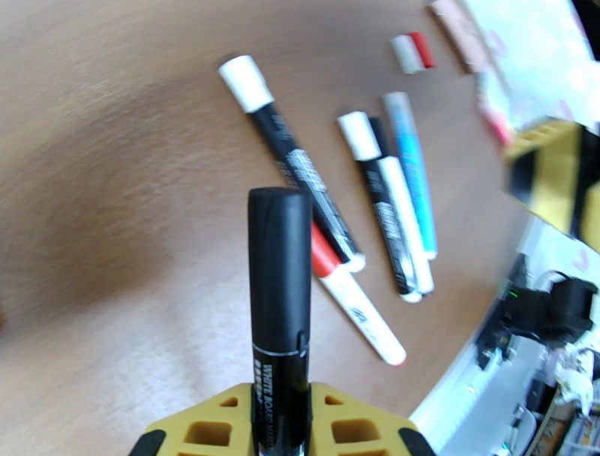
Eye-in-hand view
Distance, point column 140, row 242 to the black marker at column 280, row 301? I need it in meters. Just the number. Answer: 0.103
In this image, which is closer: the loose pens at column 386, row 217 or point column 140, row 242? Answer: point column 140, row 242
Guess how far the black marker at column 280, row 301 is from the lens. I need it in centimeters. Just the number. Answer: 6.9
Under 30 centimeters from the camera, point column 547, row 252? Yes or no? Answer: No.
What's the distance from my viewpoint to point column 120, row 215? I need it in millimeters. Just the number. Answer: 139
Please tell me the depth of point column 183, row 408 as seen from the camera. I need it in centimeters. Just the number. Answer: 15.4
